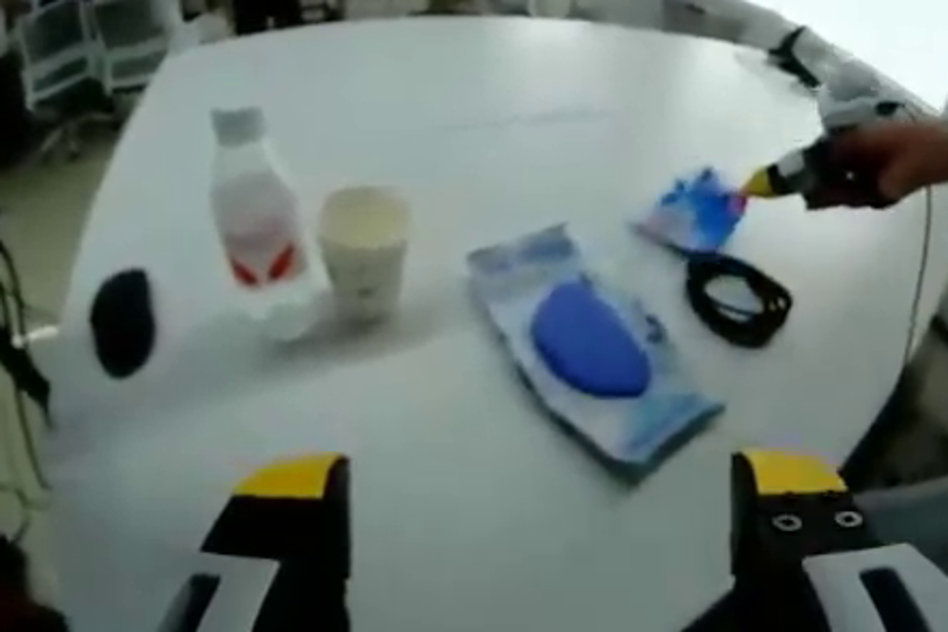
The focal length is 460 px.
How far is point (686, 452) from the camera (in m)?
0.295
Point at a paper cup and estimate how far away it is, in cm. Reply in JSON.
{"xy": [362, 243], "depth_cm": 27.3}
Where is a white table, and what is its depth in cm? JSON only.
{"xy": [484, 112], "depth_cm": 62.5}
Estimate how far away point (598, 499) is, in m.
0.260
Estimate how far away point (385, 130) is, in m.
0.543
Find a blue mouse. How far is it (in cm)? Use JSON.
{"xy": [585, 345], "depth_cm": 33.9}
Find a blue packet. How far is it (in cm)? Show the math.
Position in the image: (699, 209)
Edges: (664, 191), (729, 238)
Span in the image = √((729 - 664)² + (238 - 191)²) = 80 px
Physical span ≈ 9.4 cm
Depth = focal length · physical span / span in the image = 460 · 9.4 / 80 = 54.0 cm
